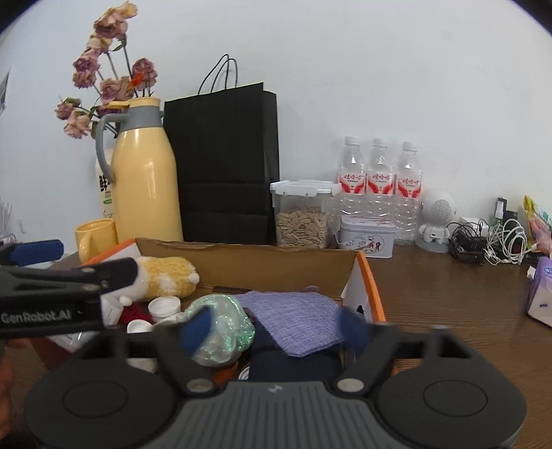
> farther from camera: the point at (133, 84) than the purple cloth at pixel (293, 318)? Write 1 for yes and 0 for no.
1
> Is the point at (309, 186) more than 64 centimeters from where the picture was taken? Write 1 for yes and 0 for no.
0
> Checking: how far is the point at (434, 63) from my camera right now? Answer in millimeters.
392 millimeters
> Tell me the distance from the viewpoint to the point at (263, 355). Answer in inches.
6.8 inches
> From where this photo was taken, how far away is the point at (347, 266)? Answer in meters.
0.302 meters
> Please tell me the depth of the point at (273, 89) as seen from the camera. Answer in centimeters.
51.1 centimeters
